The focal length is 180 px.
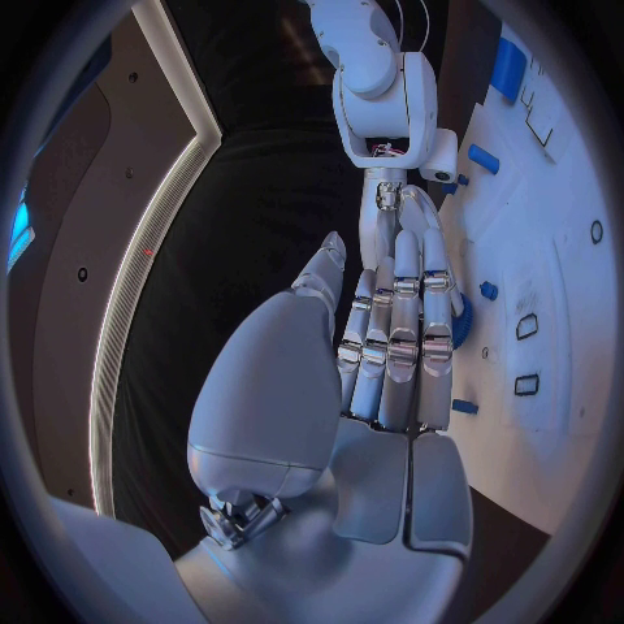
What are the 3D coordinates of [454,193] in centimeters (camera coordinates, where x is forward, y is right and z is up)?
(22.7, 24.4, 17.1)

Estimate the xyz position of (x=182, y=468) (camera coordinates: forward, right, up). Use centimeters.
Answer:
(62.6, -67.4, -62.9)

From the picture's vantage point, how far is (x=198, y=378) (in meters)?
0.695

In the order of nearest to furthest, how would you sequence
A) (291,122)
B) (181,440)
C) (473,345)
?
(473,345)
(181,440)
(291,122)

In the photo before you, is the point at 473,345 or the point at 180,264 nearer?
the point at 473,345

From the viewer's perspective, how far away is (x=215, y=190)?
0.875m

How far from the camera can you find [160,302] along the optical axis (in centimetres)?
82.9

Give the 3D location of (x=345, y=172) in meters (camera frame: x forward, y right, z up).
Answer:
(0.710, 0.136, 0.518)

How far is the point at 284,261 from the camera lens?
695mm

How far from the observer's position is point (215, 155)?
96.3 cm

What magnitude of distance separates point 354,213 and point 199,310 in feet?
2.560

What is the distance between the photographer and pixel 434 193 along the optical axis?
32.0 cm

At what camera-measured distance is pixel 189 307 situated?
2.527 ft

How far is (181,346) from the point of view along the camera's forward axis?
74.5cm

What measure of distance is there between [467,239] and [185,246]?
3.946 ft

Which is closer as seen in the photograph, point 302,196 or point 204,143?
point 302,196

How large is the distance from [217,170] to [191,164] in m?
0.298

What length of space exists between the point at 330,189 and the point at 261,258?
0.384 m

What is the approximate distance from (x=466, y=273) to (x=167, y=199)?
154.2 cm

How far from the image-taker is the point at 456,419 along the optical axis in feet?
0.512

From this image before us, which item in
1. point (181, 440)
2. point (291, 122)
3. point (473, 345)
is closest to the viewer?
point (473, 345)

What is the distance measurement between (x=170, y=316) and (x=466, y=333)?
115.3 cm

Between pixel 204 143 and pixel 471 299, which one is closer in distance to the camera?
pixel 471 299
